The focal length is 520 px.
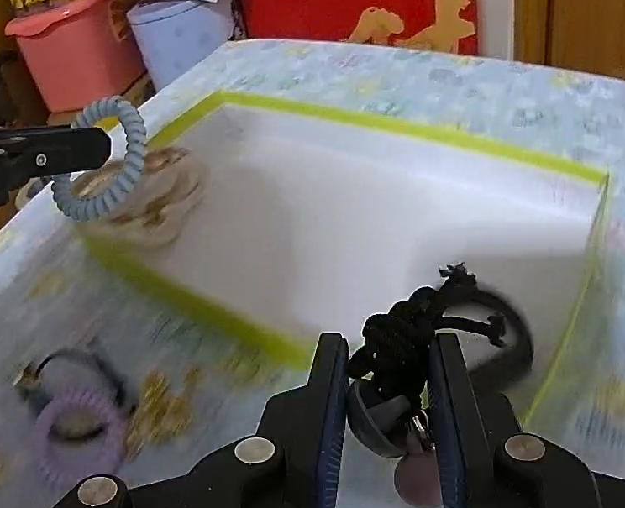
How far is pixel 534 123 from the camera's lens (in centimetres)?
32.7

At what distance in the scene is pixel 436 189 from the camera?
294 mm

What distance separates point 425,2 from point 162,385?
0.749 metres

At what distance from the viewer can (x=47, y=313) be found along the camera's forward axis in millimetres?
286

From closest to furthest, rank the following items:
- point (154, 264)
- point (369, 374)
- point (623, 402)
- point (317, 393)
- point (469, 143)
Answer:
1. point (317, 393)
2. point (369, 374)
3. point (623, 402)
4. point (469, 143)
5. point (154, 264)

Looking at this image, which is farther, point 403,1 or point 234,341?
point 403,1

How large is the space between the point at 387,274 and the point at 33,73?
0.897m

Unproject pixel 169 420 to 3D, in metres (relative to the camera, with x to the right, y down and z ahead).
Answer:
(-0.067, 0.076, 0.222)

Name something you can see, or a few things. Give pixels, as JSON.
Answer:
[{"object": "lilac spiral tie", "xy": [76, 433]}, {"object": "black band", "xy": [513, 329]}, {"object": "coiled hair tie", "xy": [108, 170]}, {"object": "knotted black cord bracelet", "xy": [429, 320]}, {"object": "tan bracelet", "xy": [168, 195]}]

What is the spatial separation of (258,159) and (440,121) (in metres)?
0.129

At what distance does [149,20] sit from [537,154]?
72.5cm

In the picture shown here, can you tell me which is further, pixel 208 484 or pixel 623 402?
pixel 623 402

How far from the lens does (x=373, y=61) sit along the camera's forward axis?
1.408 feet

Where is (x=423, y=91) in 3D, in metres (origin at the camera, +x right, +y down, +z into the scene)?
(0.084, -0.125, 0.377)

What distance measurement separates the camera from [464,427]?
0.080m

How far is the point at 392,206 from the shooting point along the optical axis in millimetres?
291

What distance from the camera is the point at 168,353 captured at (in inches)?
9.81

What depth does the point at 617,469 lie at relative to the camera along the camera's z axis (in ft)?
0.535
